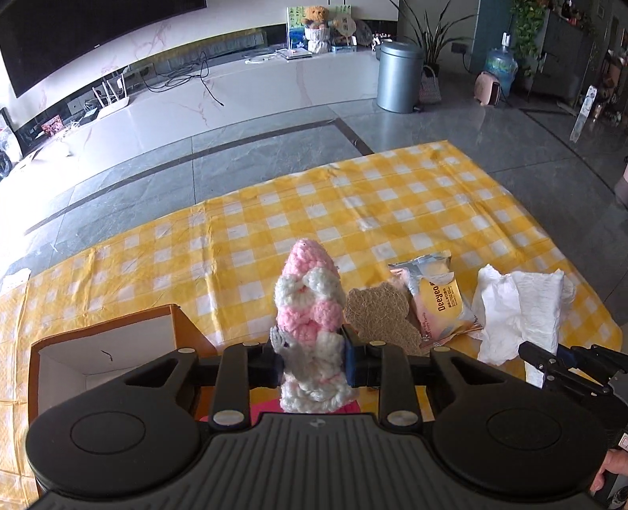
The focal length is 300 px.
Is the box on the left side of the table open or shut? Open
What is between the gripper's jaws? A fluffy pink and white item
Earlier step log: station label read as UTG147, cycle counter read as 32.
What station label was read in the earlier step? UTG147
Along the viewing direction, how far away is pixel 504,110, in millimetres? 1626 mm.
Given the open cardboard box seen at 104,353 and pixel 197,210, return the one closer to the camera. The open cardboard box seen at 104,353.
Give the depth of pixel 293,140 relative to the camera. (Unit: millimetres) 1308 mm.
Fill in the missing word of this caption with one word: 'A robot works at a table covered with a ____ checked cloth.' Yellow
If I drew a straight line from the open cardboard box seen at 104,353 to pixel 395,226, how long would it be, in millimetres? 420 mm.
